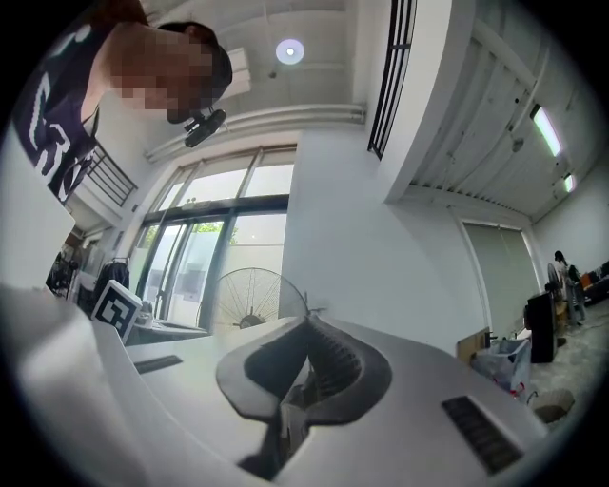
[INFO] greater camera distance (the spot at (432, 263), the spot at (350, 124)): the spot at (350, 124)
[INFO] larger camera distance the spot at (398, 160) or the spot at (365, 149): the spot at (365, 149)
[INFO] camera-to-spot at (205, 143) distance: 303 cm
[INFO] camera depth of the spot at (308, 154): 241 cm
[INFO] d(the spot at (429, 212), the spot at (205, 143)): 538 cm
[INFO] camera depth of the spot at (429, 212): 170 cm
